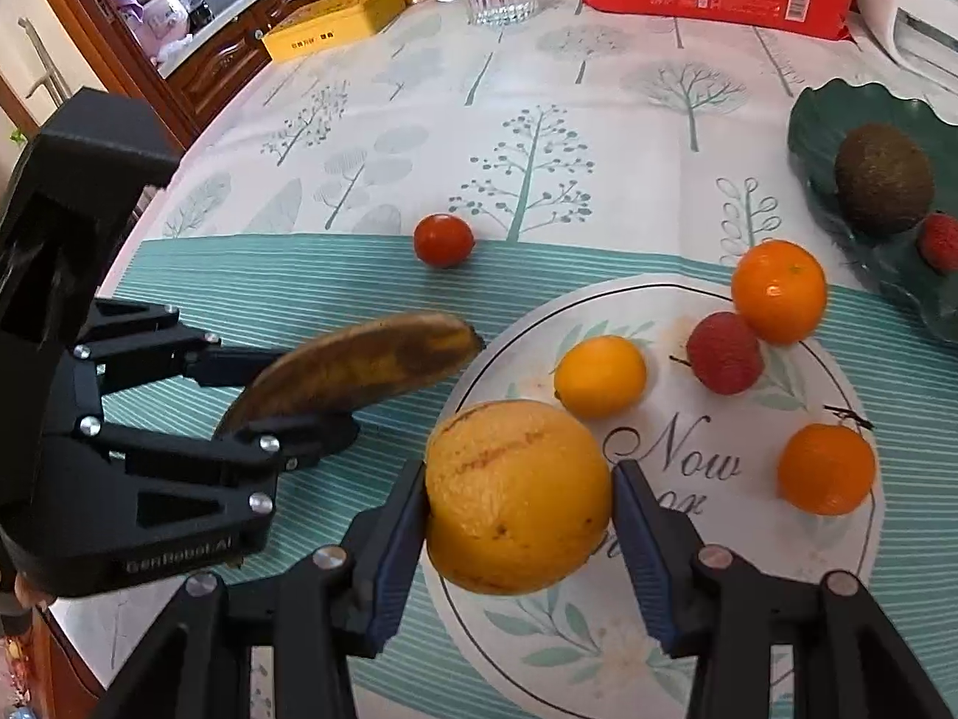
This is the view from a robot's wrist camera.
Q1. To get to the yellow striped melon seen at (516,495), does the red tomato seen at (443,240) need to travel up or down in the frame?
A1. down

Q2. Someone wants to drag the printed round plate design seen at (627,650) to the avocado seen at (884,178). Do they drag it right or left in the picture?
A2. right

Q3. Camera stays still; the yellow box seen at (335,23) moves. Right or left to be horizontally centred?
A3. right

